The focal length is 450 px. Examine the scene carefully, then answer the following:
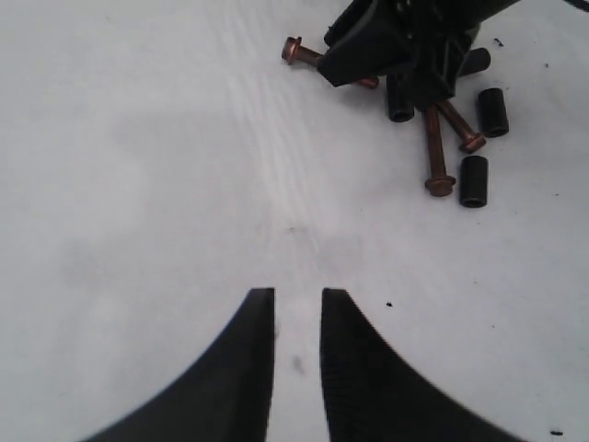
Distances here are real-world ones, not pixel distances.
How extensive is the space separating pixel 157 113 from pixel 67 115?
5.6 cm

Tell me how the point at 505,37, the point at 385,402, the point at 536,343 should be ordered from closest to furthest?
the point at 385,402 < the point at 536,343 < the point at 505,37

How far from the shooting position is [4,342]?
0.24 m

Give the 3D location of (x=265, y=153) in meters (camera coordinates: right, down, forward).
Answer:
(-0.021, -0.034, 0.324)

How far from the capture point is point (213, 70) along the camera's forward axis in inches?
13.55

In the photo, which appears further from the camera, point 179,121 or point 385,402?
point 179,121

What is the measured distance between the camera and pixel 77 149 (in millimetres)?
293

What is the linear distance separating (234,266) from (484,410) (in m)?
0.18

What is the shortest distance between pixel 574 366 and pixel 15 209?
1.213ft

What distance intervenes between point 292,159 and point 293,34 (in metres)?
0.11

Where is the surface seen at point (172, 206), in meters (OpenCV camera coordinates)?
(-0.079, 0.003, 0.292)

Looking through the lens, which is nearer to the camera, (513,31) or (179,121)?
(179,121)

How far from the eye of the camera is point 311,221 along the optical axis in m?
0.31

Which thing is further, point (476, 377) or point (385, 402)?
point (476, 377)

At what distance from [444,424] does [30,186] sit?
28.2 centimetres

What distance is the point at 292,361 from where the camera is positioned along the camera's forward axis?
0.881 ft

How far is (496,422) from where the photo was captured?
0.28 metres

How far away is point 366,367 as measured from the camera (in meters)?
0.08

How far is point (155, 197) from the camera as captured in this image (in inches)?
11.49

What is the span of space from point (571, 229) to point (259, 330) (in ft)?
1.14

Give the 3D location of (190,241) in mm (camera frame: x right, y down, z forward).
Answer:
(-65, 25, 285)

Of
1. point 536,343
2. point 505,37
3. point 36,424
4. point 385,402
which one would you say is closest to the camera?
point 385,402

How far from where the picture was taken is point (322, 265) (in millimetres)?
297
